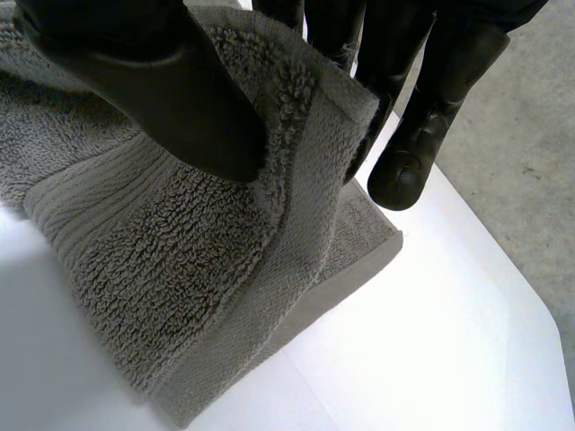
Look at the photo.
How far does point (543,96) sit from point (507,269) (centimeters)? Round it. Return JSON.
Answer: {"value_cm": 27}
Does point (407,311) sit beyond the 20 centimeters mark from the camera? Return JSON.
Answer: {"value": true}
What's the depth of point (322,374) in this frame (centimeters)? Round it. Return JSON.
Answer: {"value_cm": 22}
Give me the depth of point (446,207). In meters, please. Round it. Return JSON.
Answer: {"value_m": 0.54}
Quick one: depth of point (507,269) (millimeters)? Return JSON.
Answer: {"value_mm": 566}
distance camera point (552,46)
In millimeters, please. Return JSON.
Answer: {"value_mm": 508}
